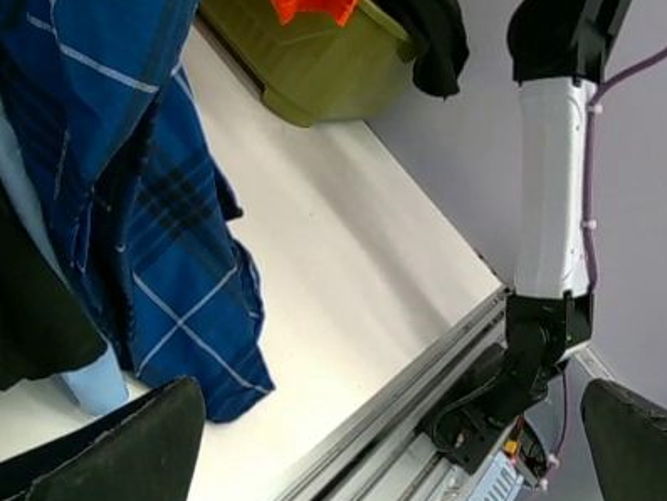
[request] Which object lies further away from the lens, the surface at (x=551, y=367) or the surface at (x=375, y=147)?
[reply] The surface at (x=375, y=147) is the farther one.
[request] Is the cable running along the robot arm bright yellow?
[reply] No, the cable running along the arm is purple.
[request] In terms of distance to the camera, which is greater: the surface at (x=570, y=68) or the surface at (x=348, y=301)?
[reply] I'd go with the surface at (x=348, y=301).
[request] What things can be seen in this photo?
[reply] Clothes or cloths, a bin, a robot arm, a white surface, metal rails and gripper fingers.
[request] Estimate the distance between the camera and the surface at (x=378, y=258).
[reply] 73.1 centimetres from the camera.
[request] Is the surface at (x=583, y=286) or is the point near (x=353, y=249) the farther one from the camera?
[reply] The point near (x=353, y=249), it's more distant.
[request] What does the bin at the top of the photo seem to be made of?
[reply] It seems to be made of plastic.
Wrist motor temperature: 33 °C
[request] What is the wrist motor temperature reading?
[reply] The wrist motor temperature reads 33 °C.
